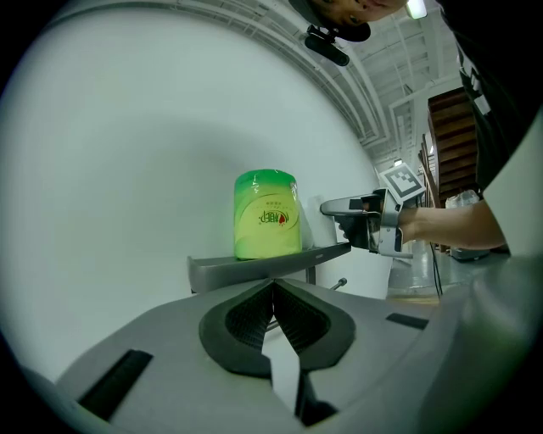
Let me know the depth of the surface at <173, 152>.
Roughly 155 millimeters.
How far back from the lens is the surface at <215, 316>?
Maybe 50 millimeters.
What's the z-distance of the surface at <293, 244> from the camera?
Approximately 141 millimeters.
